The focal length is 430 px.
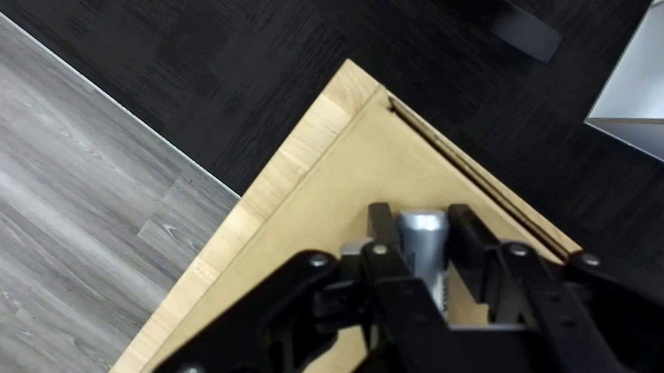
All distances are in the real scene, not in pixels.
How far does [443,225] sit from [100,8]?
1.226m

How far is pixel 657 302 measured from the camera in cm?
10.0

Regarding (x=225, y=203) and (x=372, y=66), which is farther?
(x=225, y=203)

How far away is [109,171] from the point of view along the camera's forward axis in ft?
3.854

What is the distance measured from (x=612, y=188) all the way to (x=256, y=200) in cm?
113.8

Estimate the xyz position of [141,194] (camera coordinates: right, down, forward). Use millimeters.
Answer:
(-513, 22, 1177)

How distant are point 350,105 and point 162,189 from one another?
1.037m

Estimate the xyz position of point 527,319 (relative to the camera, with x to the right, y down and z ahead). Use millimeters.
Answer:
(44, 30, 94)

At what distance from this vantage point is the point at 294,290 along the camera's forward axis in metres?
0.106

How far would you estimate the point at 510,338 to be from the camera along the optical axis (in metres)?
0.092

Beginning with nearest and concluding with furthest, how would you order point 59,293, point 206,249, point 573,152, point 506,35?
point 206,249, point 506,35, point 573,152, point 59,293

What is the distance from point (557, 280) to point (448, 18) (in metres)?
1.064

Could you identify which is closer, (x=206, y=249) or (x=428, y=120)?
(x=206, y=249)

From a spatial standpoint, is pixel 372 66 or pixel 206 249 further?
pixel 372 66

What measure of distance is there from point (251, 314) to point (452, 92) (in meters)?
1.067

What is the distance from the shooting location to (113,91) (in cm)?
113.6

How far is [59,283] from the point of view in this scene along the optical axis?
4.070 feet

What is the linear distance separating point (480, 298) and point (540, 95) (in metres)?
1.075

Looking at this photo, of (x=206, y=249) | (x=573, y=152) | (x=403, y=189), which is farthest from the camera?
(x=573, y=152)

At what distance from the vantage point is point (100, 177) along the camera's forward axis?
1.180m

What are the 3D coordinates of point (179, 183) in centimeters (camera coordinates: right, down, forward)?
(-40.9, -0.9, 116.5)

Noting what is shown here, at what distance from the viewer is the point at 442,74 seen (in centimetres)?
107.2

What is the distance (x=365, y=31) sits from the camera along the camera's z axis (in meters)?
1.068
